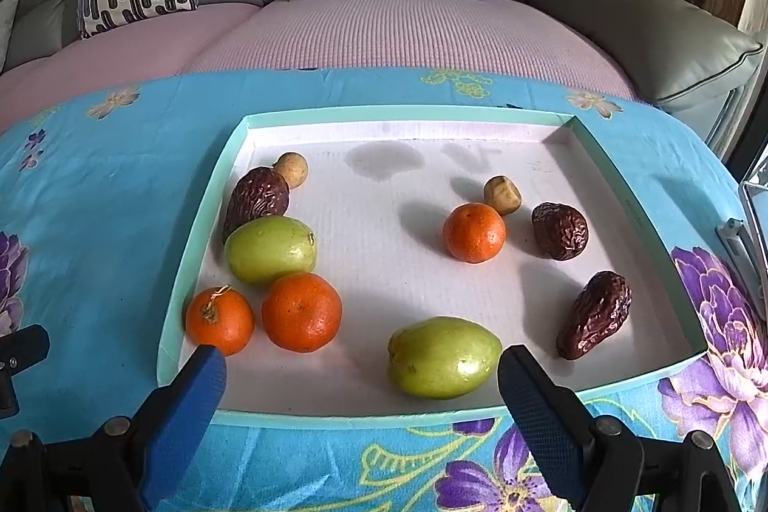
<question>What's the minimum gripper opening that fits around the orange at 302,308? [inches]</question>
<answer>I'd say 1.5 inches.</answer>
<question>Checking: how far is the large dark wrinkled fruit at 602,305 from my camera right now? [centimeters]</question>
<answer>It's roughly 16.5 centimeters from the lens.</answer>
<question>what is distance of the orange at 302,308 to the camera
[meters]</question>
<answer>Looks like 0.168 meters.</answer>
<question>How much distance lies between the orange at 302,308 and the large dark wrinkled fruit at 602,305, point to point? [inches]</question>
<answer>6.1 inches</answer>
